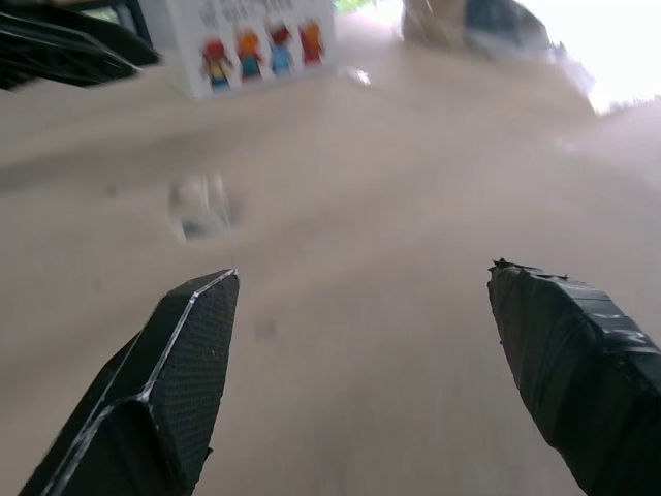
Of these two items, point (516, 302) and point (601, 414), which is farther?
point (516, 302)

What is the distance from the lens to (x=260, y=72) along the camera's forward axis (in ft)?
1.37

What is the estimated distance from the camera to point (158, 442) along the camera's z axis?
0.06 meters

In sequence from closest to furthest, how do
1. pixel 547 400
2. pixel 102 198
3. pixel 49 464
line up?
1. pixel 49 464
2. pixel 547 400
3. pixel 102 198

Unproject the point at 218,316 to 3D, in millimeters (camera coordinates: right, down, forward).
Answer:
(-23, 15, 87)

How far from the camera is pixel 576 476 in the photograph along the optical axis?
6.8cm

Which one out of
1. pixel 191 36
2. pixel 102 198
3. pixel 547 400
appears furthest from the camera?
pixel 191 36

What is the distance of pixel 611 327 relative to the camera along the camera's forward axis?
2.61 inches

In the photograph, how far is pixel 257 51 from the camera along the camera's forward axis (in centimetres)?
40.5

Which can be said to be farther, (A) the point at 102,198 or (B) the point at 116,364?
(A) the point at 102,198

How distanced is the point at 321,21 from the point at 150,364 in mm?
446

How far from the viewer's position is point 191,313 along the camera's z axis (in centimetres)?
7.4

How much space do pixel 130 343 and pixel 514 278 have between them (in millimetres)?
78

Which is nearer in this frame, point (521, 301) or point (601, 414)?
point (601, 414)

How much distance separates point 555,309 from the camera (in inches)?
2.93

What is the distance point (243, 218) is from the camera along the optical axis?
240mm

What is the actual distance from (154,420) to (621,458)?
0.07m

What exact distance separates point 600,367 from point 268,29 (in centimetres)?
42.2

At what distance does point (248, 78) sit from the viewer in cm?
41.3

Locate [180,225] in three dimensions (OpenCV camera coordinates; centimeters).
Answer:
(-8.4, -1.3, 23.7)

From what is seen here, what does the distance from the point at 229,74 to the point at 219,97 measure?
2.4 centimetres

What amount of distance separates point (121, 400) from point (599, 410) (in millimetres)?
73

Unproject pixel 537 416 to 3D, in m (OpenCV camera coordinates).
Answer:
(0.041, 0.033, 0.078)
